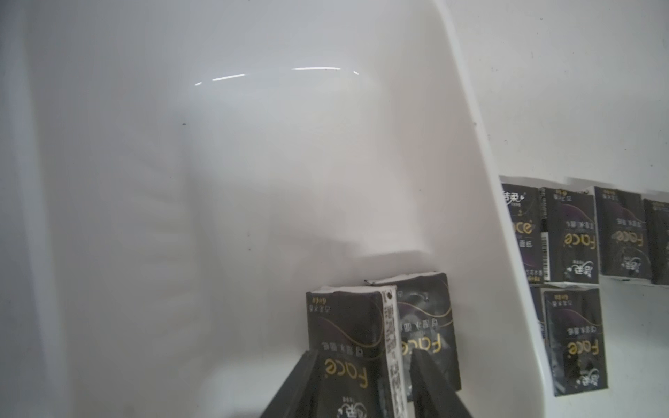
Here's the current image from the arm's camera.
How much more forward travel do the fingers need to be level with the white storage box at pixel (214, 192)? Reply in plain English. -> For the fingertips to be even with the white storage box at pixel (214, 192), the arm must advance 6.6 centimeters.
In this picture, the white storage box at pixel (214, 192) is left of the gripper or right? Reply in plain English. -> The white storage box at pixel (214, 192) is positioned to the gripper's left.
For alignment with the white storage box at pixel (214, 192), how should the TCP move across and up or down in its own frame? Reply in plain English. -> The sideways and vertical offset from the gripper's axis to the white storage box at pixel (214, 192) is 7.7 centimeters to the left and 3.8 centimeters up.
